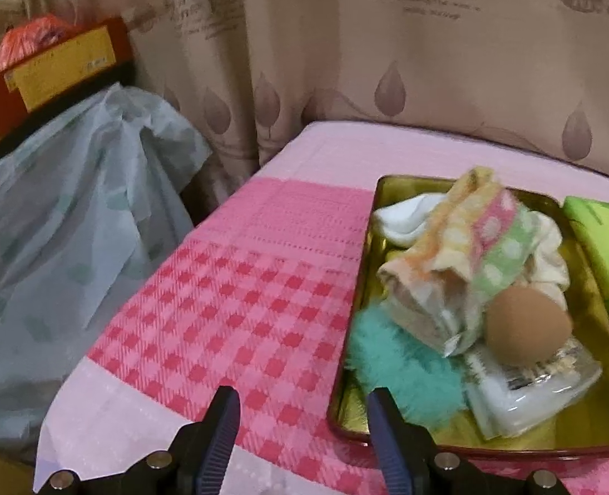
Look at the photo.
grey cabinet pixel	Grey cabinet not found.
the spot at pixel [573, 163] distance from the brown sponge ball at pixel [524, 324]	42cm.
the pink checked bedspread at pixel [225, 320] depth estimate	26cm.
